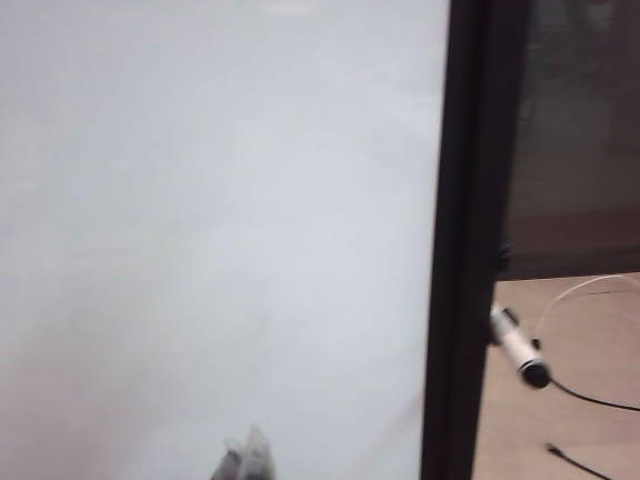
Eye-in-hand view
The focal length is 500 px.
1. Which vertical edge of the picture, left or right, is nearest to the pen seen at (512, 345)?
Right
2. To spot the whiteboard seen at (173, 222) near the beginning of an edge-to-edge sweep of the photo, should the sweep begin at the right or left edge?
Left
